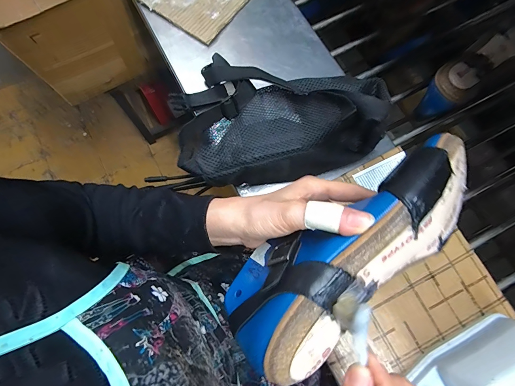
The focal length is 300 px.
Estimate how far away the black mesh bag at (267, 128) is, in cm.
39.8
